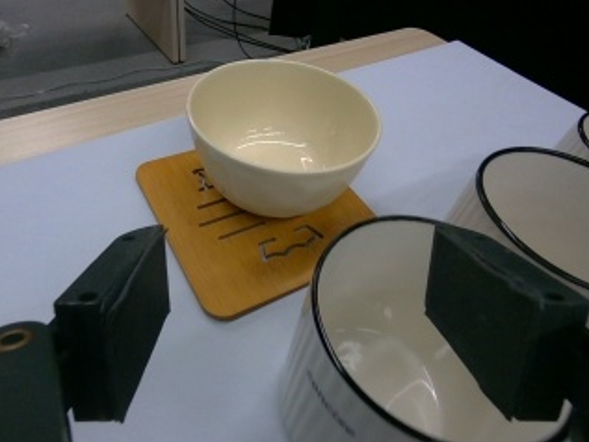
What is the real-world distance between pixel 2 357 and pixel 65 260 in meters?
0.198

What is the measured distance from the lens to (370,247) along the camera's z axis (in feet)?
0.543

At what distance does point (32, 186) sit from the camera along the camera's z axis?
0.865ft

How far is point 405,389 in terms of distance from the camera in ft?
0.700

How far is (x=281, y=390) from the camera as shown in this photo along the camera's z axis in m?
0.195

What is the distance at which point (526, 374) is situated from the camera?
0.072 metres

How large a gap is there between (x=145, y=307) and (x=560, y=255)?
224mm

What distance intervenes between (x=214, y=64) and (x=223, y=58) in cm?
6.7

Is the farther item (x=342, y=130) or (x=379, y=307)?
(x=342, y=130)

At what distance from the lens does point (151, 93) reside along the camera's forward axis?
1.301ft

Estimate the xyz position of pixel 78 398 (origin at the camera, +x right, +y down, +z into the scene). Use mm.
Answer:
(-38, 31, 68)

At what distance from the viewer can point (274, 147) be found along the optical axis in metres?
0.308

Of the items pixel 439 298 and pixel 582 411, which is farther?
pixel 439 298

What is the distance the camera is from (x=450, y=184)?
1.109 ft

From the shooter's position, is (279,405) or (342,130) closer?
(279,405)

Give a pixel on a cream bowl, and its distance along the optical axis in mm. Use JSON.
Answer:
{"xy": [283, 132], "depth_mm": 310}

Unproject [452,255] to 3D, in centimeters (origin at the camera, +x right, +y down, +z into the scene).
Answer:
(3.5, 0.8, 9.2)

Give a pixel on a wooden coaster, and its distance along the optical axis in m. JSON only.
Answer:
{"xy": [244, 249], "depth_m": 0.255}
